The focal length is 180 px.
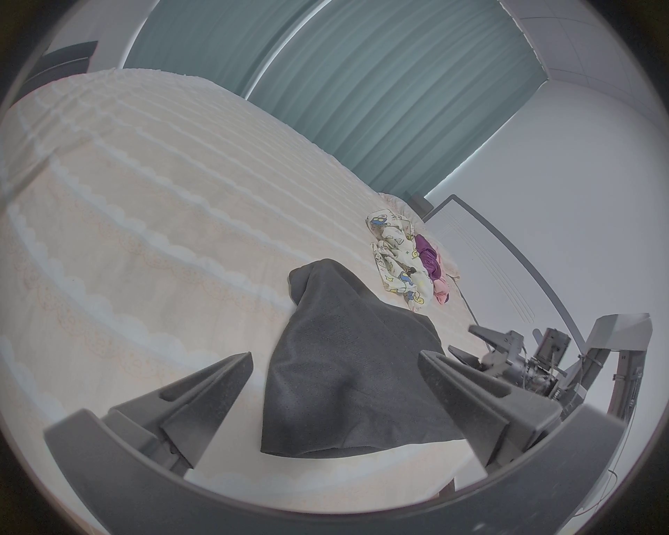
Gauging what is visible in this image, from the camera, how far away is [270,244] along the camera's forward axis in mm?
210

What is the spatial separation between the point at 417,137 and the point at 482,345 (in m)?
1.56

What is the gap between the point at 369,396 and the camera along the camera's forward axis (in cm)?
13.4

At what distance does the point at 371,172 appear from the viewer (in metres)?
1.46

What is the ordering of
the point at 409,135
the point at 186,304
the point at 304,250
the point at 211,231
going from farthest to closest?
the point at 409,135, the point at 304,250, the point at 211,231, the point at 186,304

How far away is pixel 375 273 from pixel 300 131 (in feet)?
4.62

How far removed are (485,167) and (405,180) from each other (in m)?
0.73

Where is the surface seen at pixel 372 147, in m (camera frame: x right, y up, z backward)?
(0.318, 0.984, -1.299)

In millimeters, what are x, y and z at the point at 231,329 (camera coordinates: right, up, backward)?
(-79, -47, -123)

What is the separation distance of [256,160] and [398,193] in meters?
1.57

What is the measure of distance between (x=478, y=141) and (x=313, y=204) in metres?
1.93

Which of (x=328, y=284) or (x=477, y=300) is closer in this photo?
(x=328, y=284)

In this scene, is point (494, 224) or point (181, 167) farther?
point (494, 224)

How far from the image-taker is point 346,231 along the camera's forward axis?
39.2cm

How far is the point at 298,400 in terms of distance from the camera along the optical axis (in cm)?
10.2

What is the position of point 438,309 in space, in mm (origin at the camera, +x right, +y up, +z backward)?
(333, -132, -517)

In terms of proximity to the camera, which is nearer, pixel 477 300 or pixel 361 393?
pixel 361 393

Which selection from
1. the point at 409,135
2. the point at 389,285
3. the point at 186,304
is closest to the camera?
the point at 186,304

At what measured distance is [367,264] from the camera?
35.5 cm

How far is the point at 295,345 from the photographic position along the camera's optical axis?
0.12 m

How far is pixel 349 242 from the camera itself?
360 millimetres

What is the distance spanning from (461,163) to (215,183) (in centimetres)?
198.8

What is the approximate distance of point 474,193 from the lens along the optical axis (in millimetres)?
1134
